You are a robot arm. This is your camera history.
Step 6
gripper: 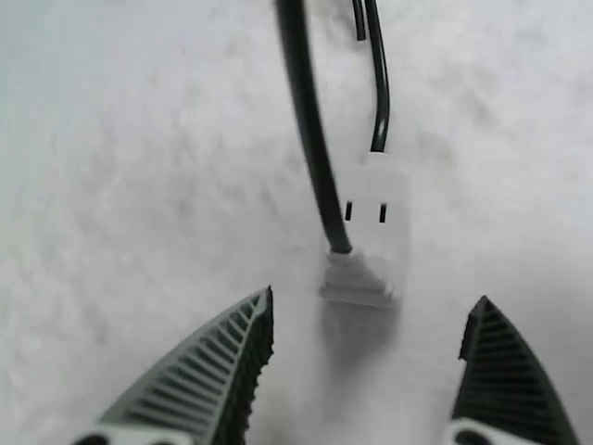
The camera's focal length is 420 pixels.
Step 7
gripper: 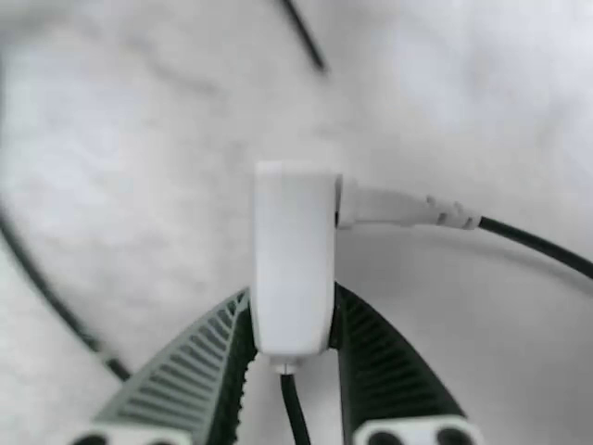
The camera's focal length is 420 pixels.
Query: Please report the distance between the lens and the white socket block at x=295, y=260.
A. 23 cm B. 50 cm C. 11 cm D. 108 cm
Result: C.
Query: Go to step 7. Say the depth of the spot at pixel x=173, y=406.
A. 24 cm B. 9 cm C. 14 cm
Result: B.
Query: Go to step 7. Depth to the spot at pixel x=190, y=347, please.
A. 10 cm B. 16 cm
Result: A.
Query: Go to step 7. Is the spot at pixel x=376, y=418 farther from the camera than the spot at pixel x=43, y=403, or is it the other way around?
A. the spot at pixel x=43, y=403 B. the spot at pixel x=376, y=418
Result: A.
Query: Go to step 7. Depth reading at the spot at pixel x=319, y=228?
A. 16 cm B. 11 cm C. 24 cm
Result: B.
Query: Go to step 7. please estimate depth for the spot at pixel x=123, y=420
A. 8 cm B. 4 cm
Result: A.
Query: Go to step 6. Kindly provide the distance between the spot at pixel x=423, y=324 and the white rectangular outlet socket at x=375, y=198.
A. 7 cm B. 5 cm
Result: B.
